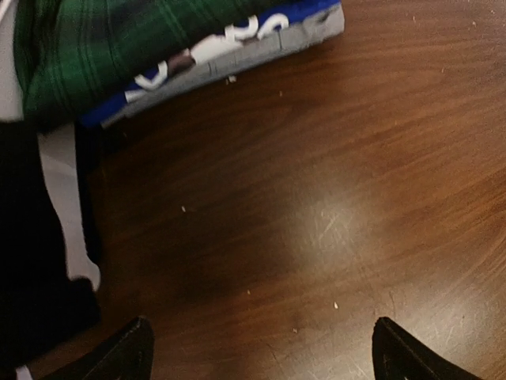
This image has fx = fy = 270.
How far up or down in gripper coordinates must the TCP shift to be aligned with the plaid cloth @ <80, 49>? In the gripper's own frame, the vertical correction needed to align with the plaid cloth @ <80, 49> is 5.0 inches up.
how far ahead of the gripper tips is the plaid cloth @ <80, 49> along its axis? The plaid cloth @ <80, 49> is 4.4 inches ahead.
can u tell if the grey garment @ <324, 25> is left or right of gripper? Looks like right.
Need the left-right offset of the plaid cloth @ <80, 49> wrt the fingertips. It comes to 5.3 inches left.
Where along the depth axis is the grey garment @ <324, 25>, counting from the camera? 8.4 inches from the camera.
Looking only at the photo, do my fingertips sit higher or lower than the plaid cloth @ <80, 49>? The fingertips are lower in the photo.
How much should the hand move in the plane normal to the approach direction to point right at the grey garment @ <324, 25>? Move the gripper 2.3 inches right and 5.9 inches up.
